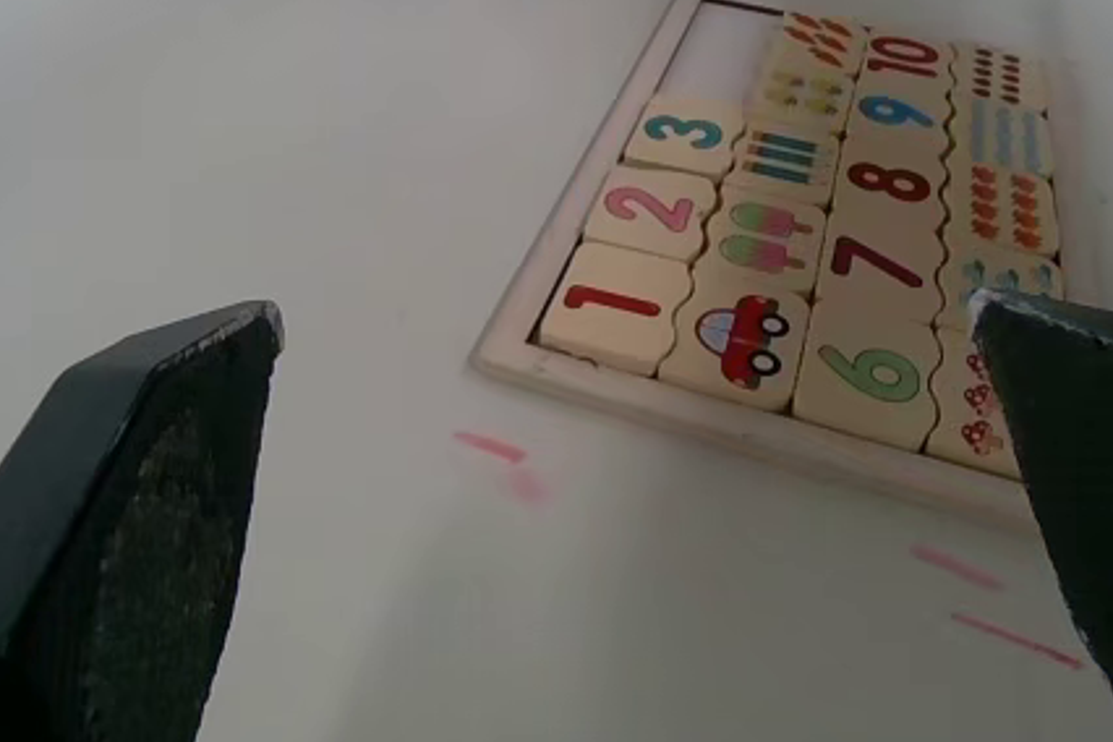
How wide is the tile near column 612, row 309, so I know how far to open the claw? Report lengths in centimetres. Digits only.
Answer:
2.7
